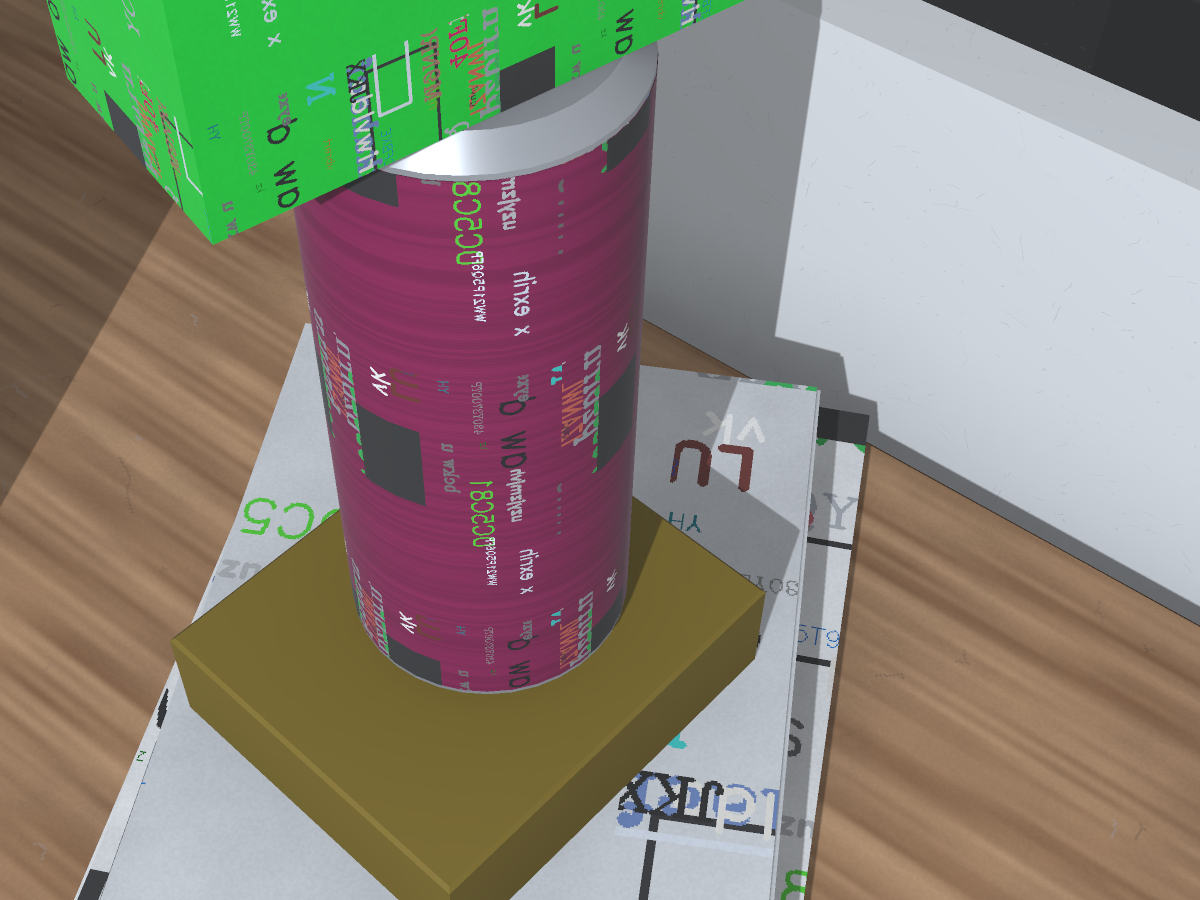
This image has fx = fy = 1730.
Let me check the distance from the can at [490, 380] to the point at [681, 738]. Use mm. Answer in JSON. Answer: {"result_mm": 122}
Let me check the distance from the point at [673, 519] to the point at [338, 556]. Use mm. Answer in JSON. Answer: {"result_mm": 79}
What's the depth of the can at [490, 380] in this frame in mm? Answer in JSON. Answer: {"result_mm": 252}
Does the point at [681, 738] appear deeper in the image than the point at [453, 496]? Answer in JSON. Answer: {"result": true}
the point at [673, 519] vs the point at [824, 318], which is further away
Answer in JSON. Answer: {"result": "point at [824, 318]"}
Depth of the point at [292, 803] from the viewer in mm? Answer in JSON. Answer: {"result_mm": 337}
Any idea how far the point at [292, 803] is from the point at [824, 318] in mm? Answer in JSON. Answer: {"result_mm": 189}
